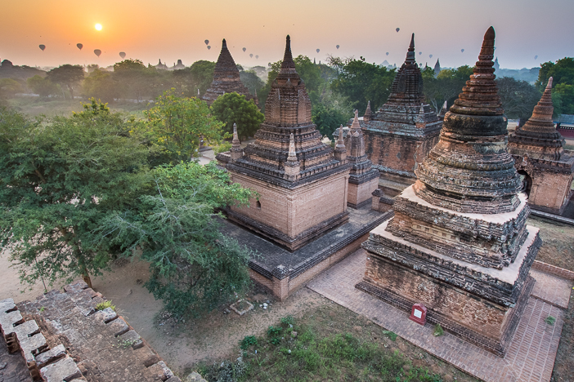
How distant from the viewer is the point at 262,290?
1345 centimetres

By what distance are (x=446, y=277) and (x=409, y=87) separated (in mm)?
14076

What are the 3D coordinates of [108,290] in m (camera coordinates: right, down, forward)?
(-7.34, 4.10, 13.77)

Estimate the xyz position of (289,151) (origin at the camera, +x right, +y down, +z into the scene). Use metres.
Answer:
(0.14, -1.61, 13.49)

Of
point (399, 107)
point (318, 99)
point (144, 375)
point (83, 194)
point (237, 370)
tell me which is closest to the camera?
point (144, 375)

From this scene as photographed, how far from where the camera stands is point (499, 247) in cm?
1013

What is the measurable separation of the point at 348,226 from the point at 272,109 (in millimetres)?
6992

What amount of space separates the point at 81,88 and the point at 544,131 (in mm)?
76476

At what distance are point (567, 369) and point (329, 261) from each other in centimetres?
861

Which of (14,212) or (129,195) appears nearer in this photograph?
(14,212)

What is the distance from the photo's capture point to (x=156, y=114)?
78.2ft

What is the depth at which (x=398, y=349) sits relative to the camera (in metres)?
10.4

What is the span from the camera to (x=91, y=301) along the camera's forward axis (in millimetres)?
8279

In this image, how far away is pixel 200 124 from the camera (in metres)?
24.2

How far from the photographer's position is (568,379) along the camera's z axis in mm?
9334

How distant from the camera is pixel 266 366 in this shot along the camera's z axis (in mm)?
9994

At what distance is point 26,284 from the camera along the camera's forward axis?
14.7 meters

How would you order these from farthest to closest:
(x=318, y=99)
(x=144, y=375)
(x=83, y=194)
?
(x=318, y=99) > (x=83, y=194) > (x=144, y=375)

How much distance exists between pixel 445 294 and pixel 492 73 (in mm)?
7465

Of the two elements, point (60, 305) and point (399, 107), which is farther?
point (399, 107)

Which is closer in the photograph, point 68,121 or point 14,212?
point 14,212

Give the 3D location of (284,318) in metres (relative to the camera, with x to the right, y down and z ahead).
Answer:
(-0.05, 4.55, 11.67)

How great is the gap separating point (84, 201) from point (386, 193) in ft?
53.9
